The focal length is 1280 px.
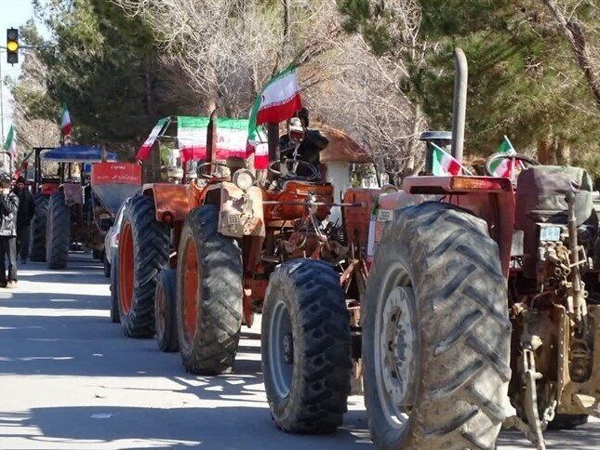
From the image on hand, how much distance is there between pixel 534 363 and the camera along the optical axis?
6380 mm

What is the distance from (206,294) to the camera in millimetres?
10662

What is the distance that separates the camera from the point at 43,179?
30432 millimetres

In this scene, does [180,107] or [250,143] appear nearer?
[250,143]

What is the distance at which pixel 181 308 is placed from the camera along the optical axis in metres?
11.8

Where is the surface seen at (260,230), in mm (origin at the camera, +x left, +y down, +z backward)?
(345, 44, -11051)

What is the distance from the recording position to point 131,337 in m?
14.1

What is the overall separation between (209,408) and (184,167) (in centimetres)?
646

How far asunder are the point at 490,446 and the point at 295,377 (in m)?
2.44

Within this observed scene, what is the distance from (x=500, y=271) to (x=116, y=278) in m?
9.91

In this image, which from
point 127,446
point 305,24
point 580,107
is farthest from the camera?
point 305,24

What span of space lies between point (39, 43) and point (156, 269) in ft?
189

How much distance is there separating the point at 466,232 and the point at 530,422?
38.7 inches

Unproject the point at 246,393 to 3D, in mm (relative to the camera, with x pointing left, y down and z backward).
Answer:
(424, 1351, -10261)

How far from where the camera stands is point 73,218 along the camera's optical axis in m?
27.3

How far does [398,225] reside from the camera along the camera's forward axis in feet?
20.8

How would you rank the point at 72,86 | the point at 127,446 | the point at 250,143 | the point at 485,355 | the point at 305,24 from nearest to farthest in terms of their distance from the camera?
the point at 485,355 < the point at 127,446 < the point at 250,143 < the point at 305,24 < the point at 72,86

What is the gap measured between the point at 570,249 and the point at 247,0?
29.2 m

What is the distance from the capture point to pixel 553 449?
319 inches

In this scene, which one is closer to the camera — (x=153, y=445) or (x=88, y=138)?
(x=153, y=445)

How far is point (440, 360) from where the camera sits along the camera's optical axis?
5803 mm

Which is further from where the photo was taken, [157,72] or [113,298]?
[157,72]

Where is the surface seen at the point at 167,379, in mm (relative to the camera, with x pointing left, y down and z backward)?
(1123, 1317, -10891)
